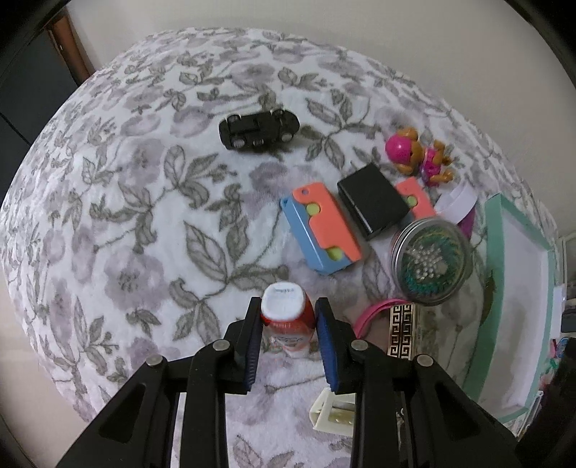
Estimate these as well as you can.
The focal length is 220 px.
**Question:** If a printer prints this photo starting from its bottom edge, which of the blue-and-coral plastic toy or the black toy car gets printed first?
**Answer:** The blue-and-coral plastic toy

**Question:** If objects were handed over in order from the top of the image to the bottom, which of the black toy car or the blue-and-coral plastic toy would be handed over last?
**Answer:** The blue-and-coral plastic toy

